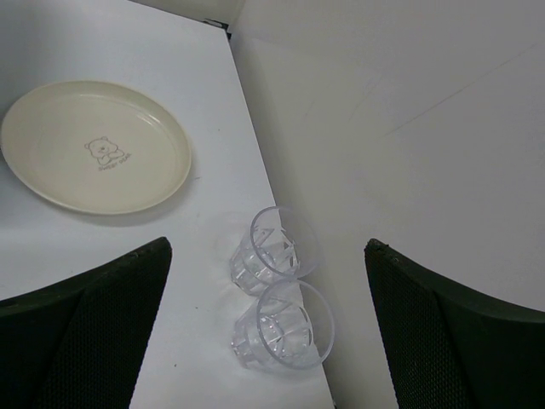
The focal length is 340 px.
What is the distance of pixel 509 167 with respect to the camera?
251 millimetres

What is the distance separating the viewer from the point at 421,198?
0.316 m

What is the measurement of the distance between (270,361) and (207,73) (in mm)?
477

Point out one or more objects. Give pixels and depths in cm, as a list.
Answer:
- cream-white plate (95,146): 40.5 cm

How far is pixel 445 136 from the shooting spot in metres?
0.296

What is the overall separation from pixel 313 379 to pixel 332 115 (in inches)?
12.61

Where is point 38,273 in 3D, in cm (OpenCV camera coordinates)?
(-22.6, 6.6, 31.0)

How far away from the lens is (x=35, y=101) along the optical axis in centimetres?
38.8

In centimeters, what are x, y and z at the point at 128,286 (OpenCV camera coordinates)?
(-4.9, 2.7, 10.7)

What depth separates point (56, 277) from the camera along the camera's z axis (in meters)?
0.315

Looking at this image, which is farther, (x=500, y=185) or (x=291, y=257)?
(x=291, y=257)

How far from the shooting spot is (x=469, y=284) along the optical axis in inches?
10.84

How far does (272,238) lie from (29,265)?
0.268 m

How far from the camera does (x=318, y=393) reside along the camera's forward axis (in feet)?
1.234

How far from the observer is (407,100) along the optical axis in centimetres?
33.0

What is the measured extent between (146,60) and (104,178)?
247 mm

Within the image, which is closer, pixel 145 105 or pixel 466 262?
pixel 466 262

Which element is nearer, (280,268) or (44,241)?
(44,241)
